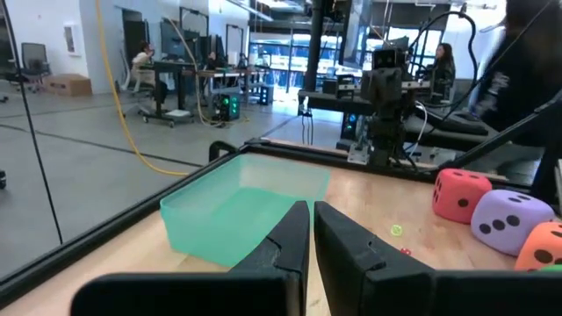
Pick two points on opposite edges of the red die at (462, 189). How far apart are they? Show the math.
Physical size ≈ 9.9 cm
Endpoints: (453, 221), (468, 171)
Size in the image = √((468 - 453)² + (221 - 171)²) = 52 px
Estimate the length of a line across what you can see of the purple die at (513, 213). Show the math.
Physical size ≈ 9.7 cm
Endpoints: (496, 249), (523, 194)
Size in the image = √((523 - 496)² + (249 - 194)²) = 61 px
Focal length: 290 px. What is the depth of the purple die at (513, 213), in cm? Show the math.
Distance from the camera = focal length · physical size / size in the image = 290 · 9.7 / 61 = 46.1 cm
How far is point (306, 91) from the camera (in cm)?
125.1
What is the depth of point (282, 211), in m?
0.51
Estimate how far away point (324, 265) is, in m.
0.09
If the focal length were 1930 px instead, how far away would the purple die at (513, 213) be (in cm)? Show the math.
Distance from the camera = focal length · physical size / size in the image = 1930 · 9.7 / 61 = 306.9 cm
